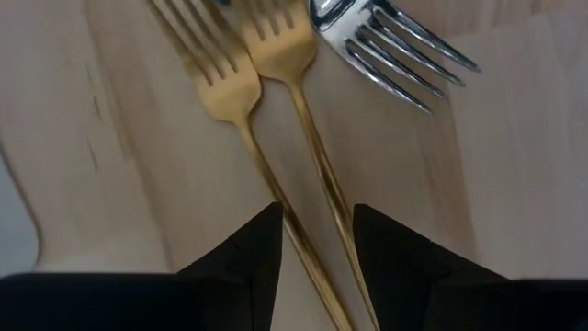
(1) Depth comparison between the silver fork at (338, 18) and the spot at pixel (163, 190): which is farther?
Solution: spot at pixel (163, 190)
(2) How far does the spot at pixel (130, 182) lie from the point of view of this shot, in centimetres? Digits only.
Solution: 13.7
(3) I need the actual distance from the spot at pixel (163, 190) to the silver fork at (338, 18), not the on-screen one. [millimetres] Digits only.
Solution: 104
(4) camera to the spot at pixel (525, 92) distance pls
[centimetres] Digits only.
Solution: 10.9
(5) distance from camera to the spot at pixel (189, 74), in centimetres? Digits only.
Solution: 12.5
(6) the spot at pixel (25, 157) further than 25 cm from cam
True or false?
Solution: False.
